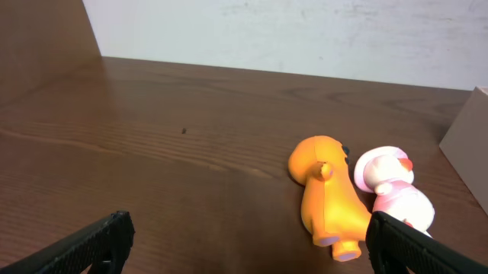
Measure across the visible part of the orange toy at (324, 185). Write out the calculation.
Physical size ≈ 13.2 cm
Edges: (308, 139), (350, 259)
Size in the image = √((350 - 308)² + (259 - 139)²) = 127 px
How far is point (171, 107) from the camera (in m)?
0.47
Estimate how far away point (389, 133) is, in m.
0.41
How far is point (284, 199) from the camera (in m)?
0.30
